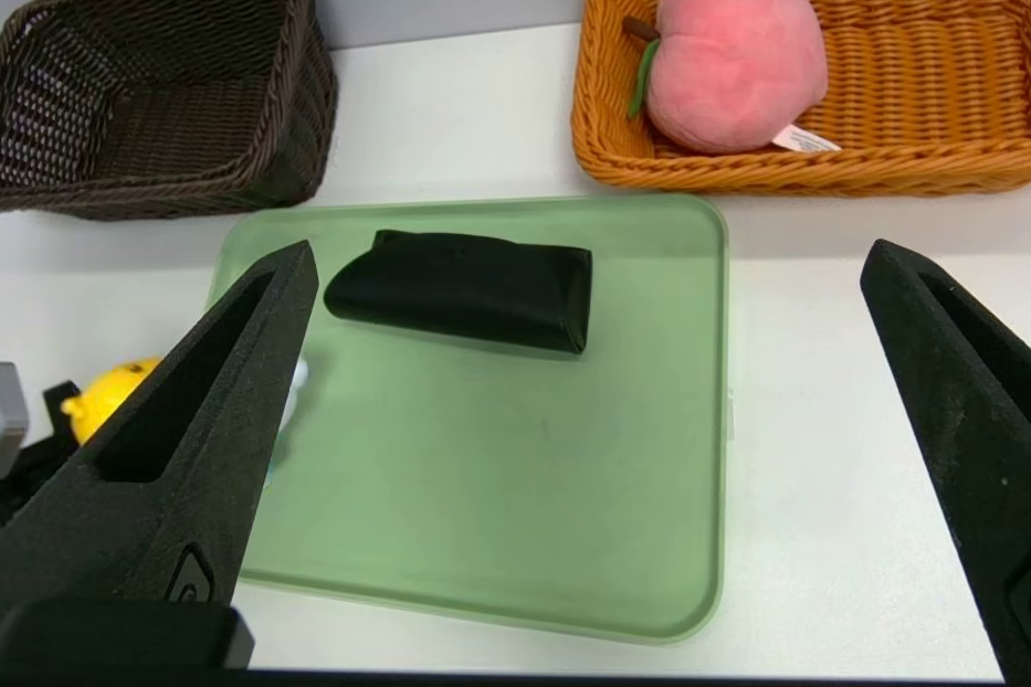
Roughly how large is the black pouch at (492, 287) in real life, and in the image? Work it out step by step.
True size ≈ 16.7 cm
Edge pixels: (345, 266), (590, 302)
Size in pixels = sqrt((590 - 345)^2 + (302 - 266)^2) = 248 px
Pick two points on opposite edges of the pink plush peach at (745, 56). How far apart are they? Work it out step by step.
True size ≈ 10.3 cm
Edge pixels: (659, 45), (827, 68)
Size in pixels = sqrt((827 - 659)^2 + (68 - 45)^2) = 170 px
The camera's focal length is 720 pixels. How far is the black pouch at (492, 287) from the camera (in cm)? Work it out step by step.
Depth = focal length * true size / size in pixels = 720 * 16.7 / 248 = 48.5 cm
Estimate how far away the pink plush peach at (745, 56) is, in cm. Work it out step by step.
Depth = focal length * true size / size in pixels = 720 * 10.3 / 170 = 43.6 cm
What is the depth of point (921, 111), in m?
0.445
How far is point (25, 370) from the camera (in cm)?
58.7
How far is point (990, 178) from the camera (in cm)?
39.5
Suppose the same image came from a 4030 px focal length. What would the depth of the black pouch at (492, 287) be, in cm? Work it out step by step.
Depth = focal length * true size / size in pixels = 4030 * 16.7 / 248 = 271.4 cm
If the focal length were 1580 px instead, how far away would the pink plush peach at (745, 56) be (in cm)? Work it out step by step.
Depth = focal length * true size / size in pixels = 1580 * 10.3 / 170 = 95.7 cm
